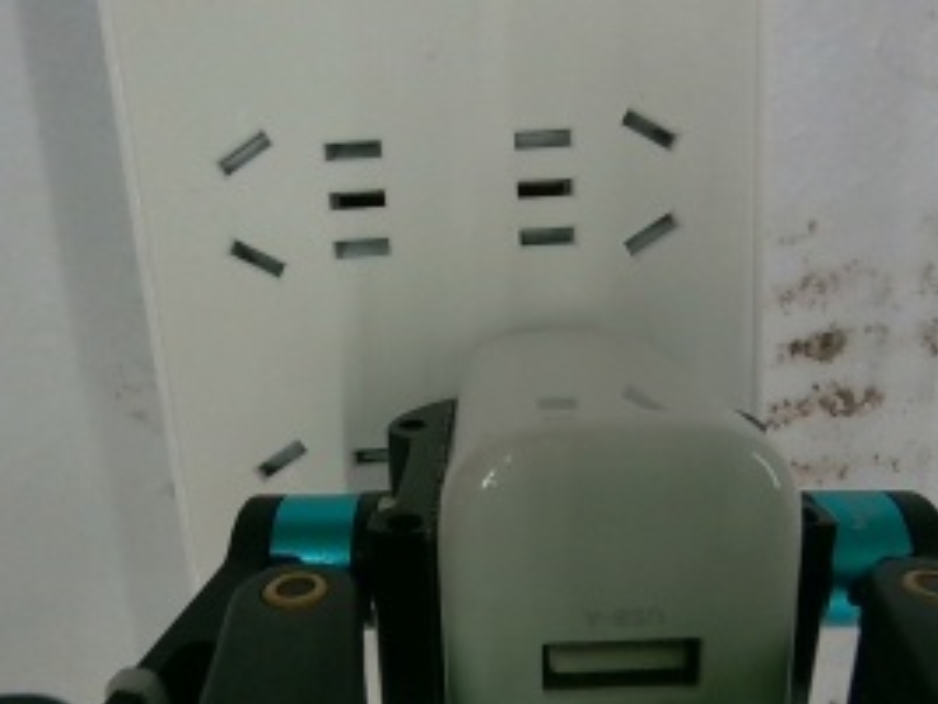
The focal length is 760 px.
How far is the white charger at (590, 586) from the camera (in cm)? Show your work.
Physical size ≈ 2.9 cm
Opposite edges: (442, 586), (796, 586)
Apparent size = 796 - 442 = 354 px
Depth = focal length * physical size / apparent size = 760 * 2.9 / 354 = 6.2 cm
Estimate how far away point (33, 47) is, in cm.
12.2
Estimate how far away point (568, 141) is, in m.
0.101
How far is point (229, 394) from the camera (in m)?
0.107
